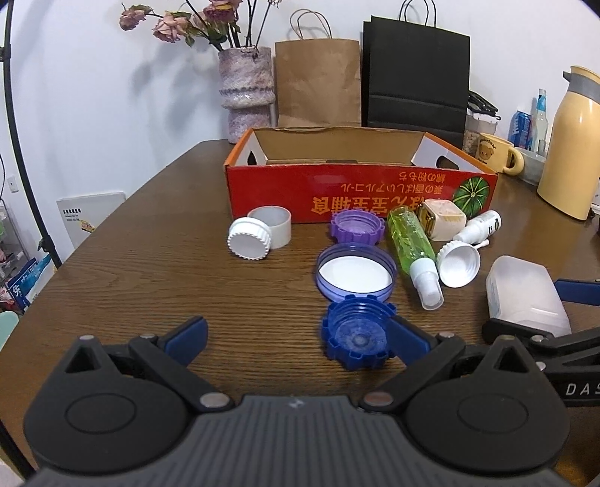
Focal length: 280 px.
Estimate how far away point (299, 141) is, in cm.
48.0
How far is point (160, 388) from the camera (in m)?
0.058
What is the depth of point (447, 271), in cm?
22.3
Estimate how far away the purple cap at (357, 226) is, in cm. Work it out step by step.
Real span ≈ 5.3 cm
Edge pixels: (330, 225), (384, 228)
Span in the image = √((384 - 330)² + (228 - 225)²) = 54 px
Distance from the camera = focal length · real span / span in the image = 280 · 5.3 / 54 = 27.5 cm
